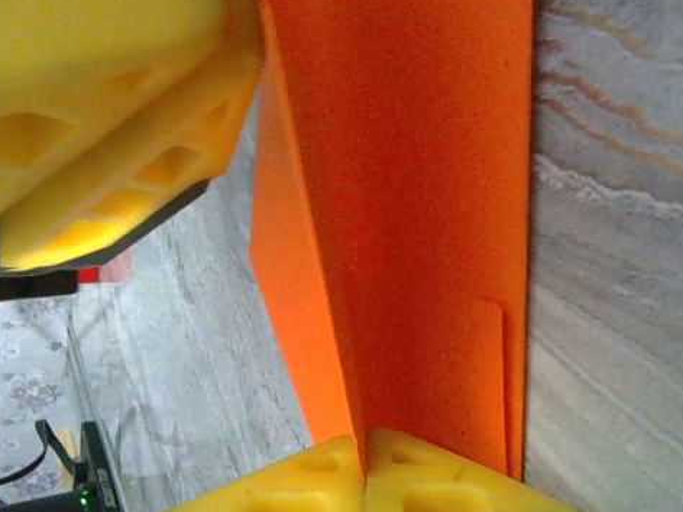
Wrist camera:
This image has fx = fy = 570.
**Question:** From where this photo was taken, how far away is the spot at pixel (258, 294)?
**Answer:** The depth is 16.5 centimetres.

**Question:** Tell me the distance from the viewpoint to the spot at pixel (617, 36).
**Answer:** That's 6.6 centimetres.

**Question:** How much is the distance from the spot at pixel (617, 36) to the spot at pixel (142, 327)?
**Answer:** Straight line: 28.1 centimetres.

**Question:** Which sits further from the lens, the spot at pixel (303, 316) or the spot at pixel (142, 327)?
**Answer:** Looks like the spot at pixel (142, 327).

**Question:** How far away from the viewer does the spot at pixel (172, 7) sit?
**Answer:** Maybe 6.9 centimetres.

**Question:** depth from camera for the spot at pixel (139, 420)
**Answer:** Around 31.1 centimetres.

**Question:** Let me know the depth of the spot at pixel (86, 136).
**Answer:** The spot at pixel (86, 136) sits about 7.5 centimetres away.

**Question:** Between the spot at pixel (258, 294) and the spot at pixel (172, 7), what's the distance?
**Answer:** Best guess: 10.4 centimetres.

